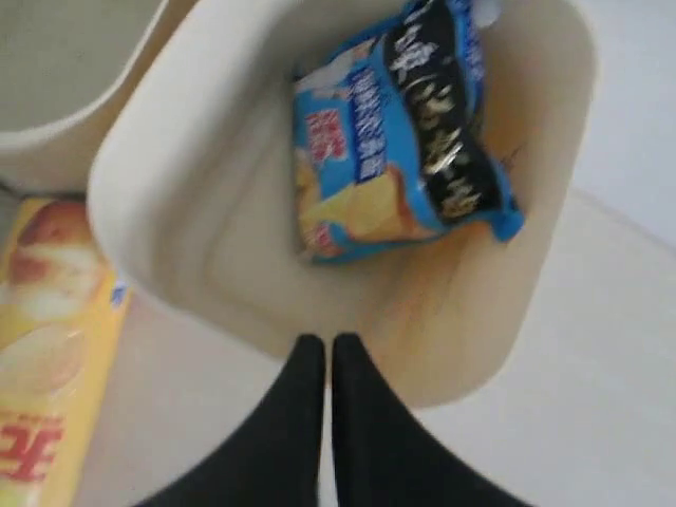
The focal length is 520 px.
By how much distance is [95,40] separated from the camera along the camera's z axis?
1.203 feet

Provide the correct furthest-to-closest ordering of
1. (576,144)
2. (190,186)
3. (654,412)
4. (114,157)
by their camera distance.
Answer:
(654,412), (190,186), (576,144), (114,157)

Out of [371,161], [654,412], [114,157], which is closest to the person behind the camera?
[114,157]

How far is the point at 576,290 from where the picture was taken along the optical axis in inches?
14.93

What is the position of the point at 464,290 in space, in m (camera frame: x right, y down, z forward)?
(0.064, 0.030, 0.262)

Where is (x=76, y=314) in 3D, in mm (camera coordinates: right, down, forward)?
(-131, 42, 265)

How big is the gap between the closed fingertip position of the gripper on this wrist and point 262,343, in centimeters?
21.1

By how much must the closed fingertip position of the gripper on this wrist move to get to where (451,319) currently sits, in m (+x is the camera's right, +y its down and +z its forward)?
(0.058, 0.012, 0.137)

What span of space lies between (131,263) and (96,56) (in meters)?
0.207

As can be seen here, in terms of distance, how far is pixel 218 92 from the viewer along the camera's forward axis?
11.60 inches

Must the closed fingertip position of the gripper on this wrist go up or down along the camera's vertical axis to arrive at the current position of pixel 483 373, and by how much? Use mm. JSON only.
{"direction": "down", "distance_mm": 23}

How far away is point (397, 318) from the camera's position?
32.4 centimetres

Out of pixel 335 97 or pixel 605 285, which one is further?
pixel 605 285

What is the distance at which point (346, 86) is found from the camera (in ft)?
1.048

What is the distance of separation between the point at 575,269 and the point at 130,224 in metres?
0.308

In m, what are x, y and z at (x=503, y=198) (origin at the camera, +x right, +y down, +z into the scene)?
(0.080, -0.016, 0.249)

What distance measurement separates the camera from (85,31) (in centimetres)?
36.7

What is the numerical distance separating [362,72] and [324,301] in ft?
0.478

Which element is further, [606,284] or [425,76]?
[606,284]

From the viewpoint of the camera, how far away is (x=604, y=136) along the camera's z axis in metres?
0.350

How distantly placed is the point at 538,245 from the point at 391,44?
0.494 feet

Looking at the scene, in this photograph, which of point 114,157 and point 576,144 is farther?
point 576,144

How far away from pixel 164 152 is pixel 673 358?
36.9 centimetres

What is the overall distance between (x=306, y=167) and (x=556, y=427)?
0.772 feet

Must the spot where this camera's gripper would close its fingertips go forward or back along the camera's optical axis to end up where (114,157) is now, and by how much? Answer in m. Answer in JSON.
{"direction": "forward", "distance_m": 0.088}

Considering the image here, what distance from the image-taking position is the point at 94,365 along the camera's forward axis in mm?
267

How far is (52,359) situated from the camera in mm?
256
